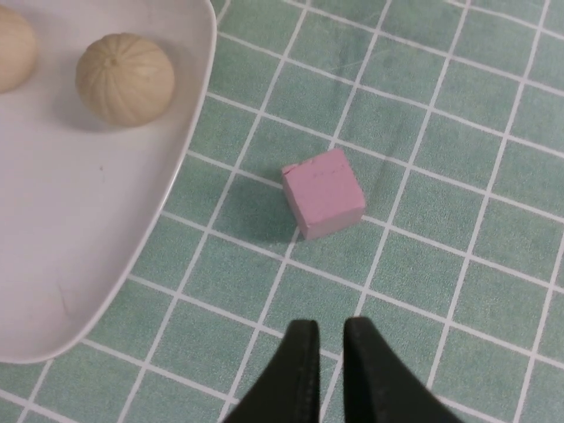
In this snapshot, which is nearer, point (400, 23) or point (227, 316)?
point (227, 316)

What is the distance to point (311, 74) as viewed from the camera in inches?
13.73

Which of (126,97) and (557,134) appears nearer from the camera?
(126,97)

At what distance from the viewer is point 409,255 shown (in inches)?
12.20

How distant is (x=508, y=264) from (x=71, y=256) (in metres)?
0.250

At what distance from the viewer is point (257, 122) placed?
0.340 meters

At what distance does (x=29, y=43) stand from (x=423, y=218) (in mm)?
255

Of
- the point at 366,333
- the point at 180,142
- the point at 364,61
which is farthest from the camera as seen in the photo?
the point at 364,61

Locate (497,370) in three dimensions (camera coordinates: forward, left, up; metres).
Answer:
(0.289, -0.119, -0.088)

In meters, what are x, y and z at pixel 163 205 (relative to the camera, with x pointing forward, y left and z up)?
(0.302, 0.066, 0.003)

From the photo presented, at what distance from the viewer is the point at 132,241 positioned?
30.2 centimetres

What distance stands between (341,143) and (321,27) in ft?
0.280

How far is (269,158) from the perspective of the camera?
1.090 feet

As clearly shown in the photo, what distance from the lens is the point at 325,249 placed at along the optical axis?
1.028 ft

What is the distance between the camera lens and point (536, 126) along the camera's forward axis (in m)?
0.331

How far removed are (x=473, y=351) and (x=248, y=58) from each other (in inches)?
9.01

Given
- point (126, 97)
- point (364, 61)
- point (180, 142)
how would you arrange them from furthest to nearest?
point (364, 61), point (180, 142), point (126, 97)

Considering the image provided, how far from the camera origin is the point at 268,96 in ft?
1.132

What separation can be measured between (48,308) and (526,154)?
29.4 cm

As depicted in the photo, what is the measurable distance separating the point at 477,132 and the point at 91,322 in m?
0.251

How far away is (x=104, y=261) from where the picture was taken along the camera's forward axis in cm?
30.3

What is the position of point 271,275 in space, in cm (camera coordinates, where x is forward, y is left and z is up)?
(31.0, 0.6, -3.8)

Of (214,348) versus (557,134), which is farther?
(557,134)
